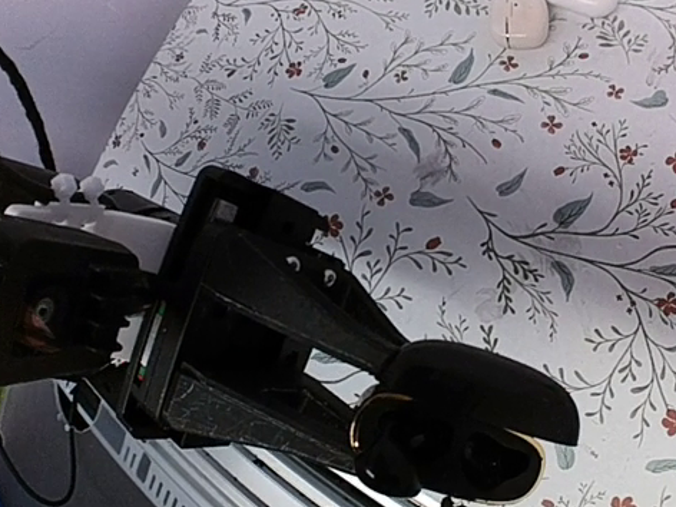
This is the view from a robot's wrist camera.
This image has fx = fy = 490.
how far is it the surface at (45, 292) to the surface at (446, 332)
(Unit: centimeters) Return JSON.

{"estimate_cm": 26.0}

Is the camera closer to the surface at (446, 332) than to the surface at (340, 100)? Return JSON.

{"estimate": true}

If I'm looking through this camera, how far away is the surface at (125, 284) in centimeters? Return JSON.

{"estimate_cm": 11.9}

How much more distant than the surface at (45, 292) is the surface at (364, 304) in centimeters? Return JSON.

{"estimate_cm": 7.5}

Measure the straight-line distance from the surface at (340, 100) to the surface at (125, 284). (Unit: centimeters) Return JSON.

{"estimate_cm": 31.4}

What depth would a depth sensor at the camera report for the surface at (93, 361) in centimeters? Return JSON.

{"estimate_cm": 11.9}

